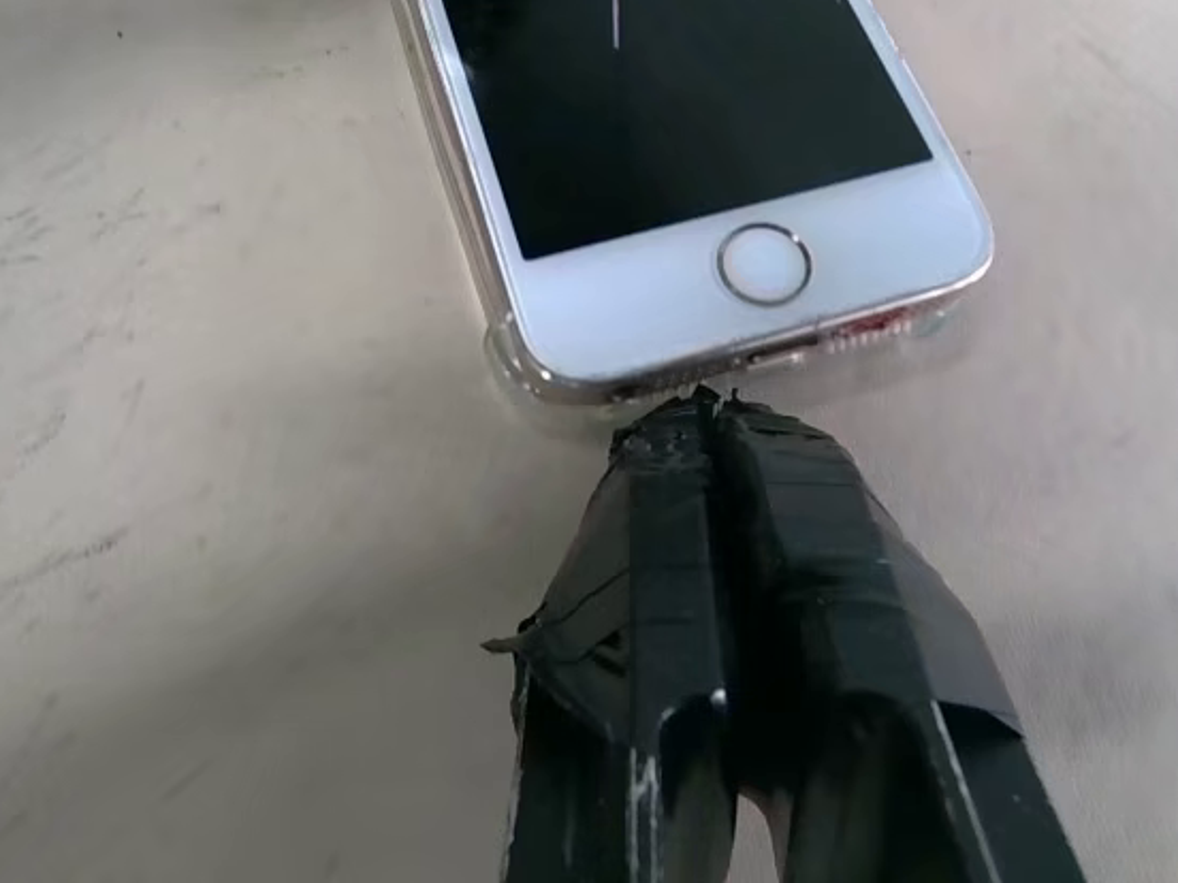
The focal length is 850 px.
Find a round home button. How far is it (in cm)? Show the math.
Pixel: (767, 263)
Endpoints: (718, 264), (809, 264)
Size in pixels = 809 - 718 = 91 px
Real size: about 1.1 cm
Distance from the camera = focal length * real size / size in pixels = 850 * 1.1 / 91 = 10.3 cm
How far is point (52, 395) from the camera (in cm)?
10.1
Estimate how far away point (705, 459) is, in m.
0.078
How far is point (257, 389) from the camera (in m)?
0.103
